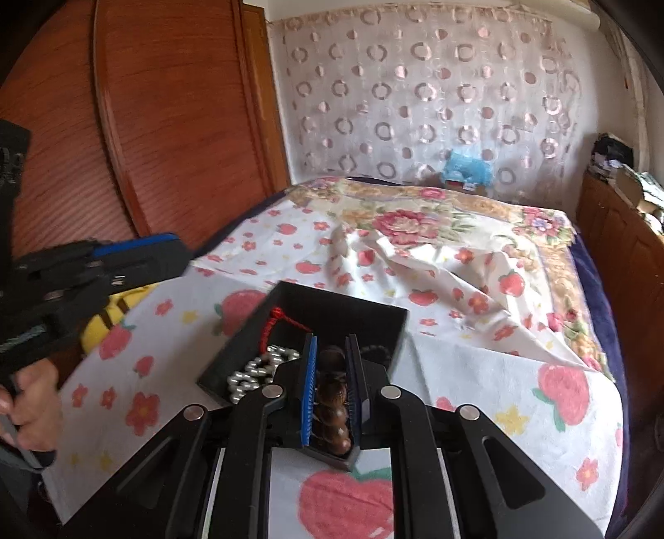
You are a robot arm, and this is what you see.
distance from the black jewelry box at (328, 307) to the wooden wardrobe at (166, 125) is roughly 0.933 m
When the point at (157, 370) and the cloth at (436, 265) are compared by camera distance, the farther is the cloth at (436, 265).
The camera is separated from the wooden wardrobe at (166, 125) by 0.654 m.
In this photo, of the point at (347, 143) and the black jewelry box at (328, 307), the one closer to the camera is the black jewelry box at (328, 307).
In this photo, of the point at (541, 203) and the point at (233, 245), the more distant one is the point at (541, 203).
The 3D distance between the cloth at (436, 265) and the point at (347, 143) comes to 1.575 m.
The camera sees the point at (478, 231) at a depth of 0.869 m.
